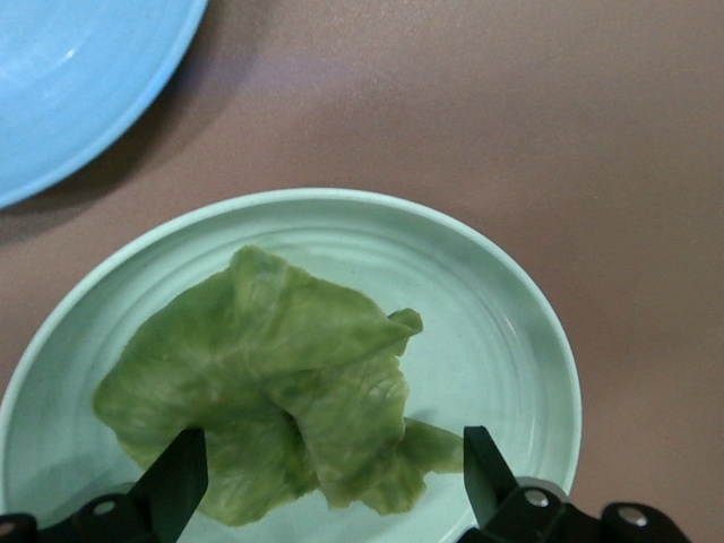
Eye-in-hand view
Carrying the lettuce seen at (x=277, y=379) to the mint plate seen at (x=509, y=338) means a horizontal move to the right in the frame.
The vertical direction in the image that takes the gripper away from the lettuce seen at (x=277, y=379) is down.
